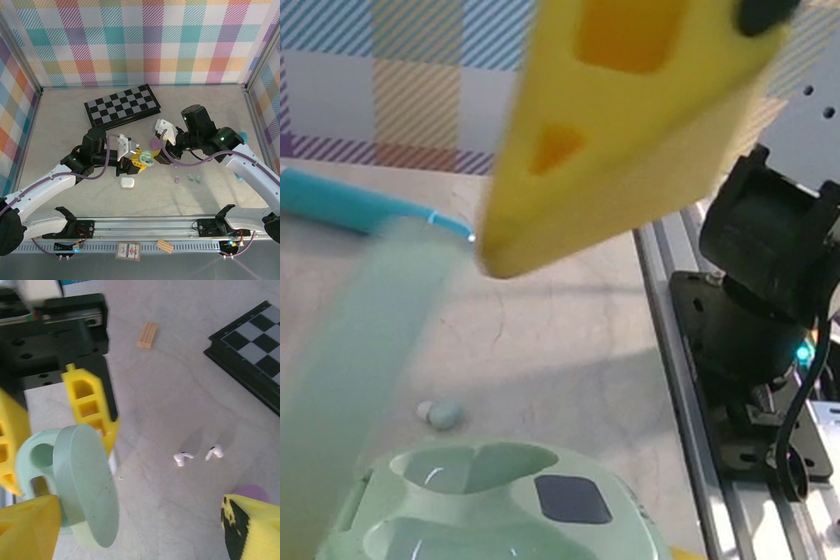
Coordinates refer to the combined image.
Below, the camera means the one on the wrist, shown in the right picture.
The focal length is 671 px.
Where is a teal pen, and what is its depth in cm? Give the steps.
Position in the image: (297, 191)
Opposite edges: (331, 225), (341, 182)
Span in the image = √((341 - 331)² + (225 - 182)²) = 44 px
True span ≈ 3.6 cm
Depth = focal length · true span / span in the image = 671 · 3.6 / 44 = 54.9 cm
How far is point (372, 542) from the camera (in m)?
0.070
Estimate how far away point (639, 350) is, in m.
0.478
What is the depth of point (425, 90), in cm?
67.3
